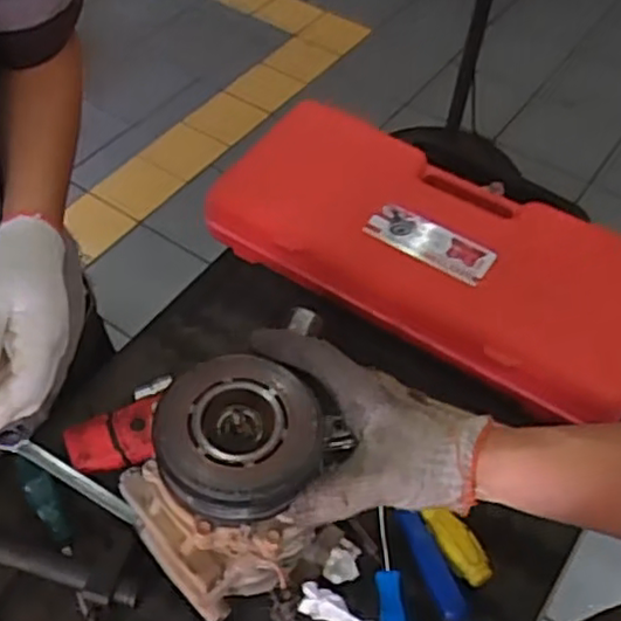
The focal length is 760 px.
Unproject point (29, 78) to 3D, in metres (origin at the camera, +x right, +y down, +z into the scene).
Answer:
(-0.221, -0.182, 0.580)

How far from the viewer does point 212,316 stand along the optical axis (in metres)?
0.819

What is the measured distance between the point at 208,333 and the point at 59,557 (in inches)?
10.75

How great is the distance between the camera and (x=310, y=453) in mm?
501

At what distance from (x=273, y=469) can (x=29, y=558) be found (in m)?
0.263

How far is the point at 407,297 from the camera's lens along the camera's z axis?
0.777m

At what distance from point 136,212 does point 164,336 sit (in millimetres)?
1438

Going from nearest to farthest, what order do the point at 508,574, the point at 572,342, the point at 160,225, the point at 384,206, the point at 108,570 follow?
the point at 108,570, the point at 508,574, the point at 572,342, the point at 384,206, the point at 160,225

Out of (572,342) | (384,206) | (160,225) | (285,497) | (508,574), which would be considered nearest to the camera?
(285,497)

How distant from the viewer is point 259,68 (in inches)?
105.28

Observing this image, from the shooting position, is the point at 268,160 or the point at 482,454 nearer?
the point at 482,454

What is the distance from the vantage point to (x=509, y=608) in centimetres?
62.6

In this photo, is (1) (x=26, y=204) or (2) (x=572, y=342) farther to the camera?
(2) (x=572, y=342)

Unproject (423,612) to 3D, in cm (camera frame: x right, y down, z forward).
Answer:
(9.0, 24.2, 61.7)

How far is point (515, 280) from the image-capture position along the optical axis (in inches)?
30.54

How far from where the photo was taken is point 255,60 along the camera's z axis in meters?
2.717

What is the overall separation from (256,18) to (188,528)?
2518 millimetres

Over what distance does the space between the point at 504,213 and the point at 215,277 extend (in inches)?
12.61

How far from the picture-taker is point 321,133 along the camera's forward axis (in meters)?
0.871

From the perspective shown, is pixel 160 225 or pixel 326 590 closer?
pixel 326 590

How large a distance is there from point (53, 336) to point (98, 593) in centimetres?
21.4

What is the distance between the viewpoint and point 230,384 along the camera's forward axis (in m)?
0.524

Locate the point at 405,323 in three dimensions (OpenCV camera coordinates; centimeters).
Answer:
(9.4, 1.3, 77.1)
